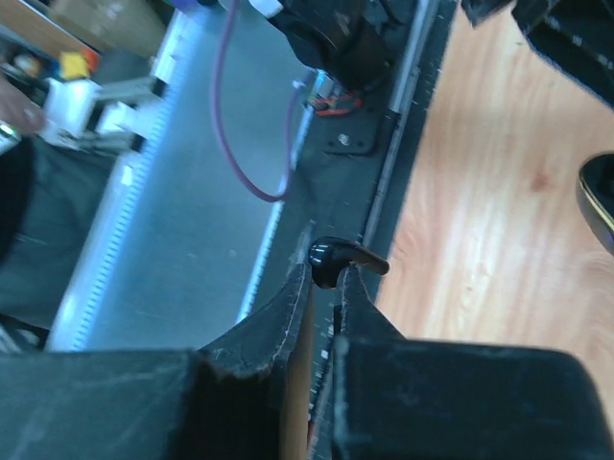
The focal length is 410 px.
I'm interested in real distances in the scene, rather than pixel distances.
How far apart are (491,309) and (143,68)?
2.910 m

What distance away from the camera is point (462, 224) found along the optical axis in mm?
345

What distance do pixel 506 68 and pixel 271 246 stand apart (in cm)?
30.2

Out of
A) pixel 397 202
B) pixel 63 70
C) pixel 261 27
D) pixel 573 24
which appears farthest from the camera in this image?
pixel 63 70

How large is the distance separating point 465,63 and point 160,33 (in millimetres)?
2853

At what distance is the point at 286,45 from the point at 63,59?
346.7 cm

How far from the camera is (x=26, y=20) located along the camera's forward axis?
3.101m

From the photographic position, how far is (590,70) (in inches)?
5.43

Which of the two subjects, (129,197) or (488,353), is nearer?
(488,353)

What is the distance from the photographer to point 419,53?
0.429 metres

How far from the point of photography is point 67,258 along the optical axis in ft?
3.074

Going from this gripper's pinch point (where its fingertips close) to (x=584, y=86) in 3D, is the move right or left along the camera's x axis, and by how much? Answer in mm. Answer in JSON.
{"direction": "right", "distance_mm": 96}

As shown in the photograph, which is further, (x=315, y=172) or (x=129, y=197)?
(x=129, y=197)

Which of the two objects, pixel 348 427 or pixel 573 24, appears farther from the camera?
pixel 573 24

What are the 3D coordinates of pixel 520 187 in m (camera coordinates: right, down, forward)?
(0.174, -0.035, 0.322)

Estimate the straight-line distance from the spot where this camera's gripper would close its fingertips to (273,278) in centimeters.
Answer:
31.7

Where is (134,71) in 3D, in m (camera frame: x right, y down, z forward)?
(-1.124, -1.043, 2.772)

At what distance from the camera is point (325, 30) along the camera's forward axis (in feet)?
1.155

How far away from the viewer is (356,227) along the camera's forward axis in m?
0.414

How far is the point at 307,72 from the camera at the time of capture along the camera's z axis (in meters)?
0.531

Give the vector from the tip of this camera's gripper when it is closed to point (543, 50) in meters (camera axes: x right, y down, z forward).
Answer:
(0.080, -0.082, -0.008)

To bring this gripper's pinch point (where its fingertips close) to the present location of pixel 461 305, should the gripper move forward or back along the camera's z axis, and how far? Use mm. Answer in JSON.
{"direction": "forward", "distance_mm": 176}

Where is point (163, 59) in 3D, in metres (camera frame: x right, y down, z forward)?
(-0.274, -0.328, 0.810)

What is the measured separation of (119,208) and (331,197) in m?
0.461

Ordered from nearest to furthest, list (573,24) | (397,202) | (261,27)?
1. (573,24)
2. (397,202)
3. (261,27)

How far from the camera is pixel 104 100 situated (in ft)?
2.953

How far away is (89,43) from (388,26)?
3.259 metres
